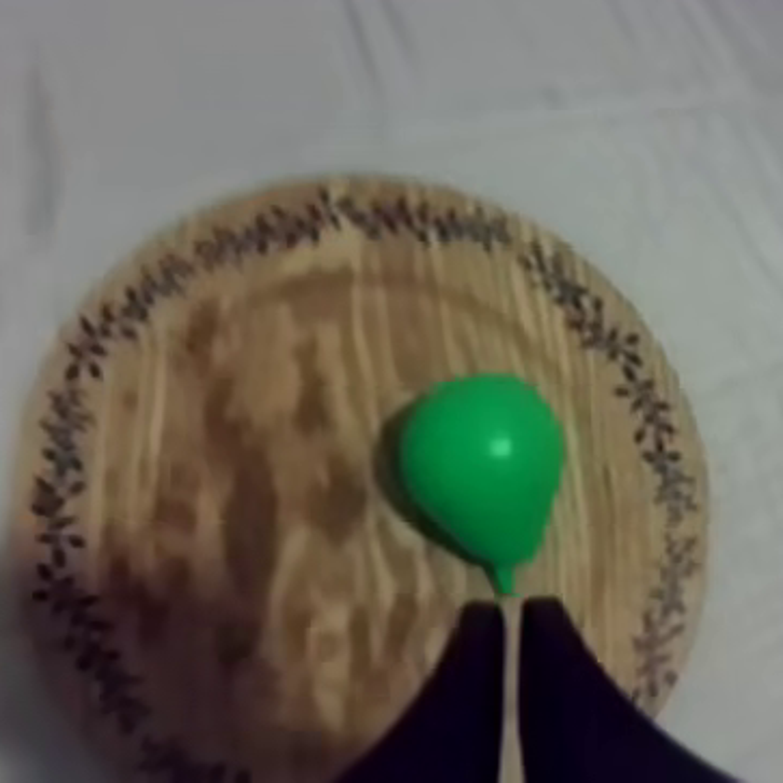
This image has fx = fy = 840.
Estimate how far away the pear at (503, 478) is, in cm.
34.6
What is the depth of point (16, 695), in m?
0.30
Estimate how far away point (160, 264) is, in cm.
36.5
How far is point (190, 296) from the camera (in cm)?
36.6
